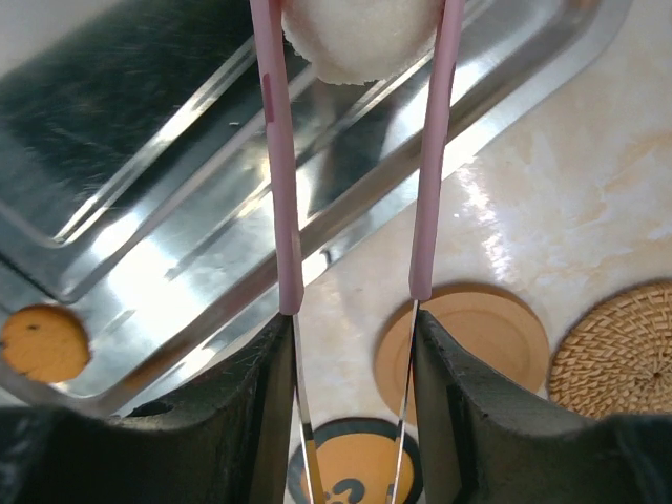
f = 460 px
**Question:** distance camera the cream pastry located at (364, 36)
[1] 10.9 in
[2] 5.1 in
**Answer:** [2] 5.1 in

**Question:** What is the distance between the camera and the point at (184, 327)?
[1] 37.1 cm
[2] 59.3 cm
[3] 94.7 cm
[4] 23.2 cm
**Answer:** [4] 23.2 cm

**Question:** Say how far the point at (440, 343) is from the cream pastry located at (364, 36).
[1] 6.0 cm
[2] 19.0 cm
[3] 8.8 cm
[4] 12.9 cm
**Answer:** [3] 8.8 cm

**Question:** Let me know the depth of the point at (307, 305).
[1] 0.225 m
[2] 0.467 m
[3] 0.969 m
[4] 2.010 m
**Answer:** [1] 0.225 m

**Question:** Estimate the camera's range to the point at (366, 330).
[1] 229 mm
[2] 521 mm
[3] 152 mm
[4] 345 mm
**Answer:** [1] 229 mm

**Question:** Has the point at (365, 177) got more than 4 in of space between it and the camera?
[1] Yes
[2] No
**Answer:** [1] Yes

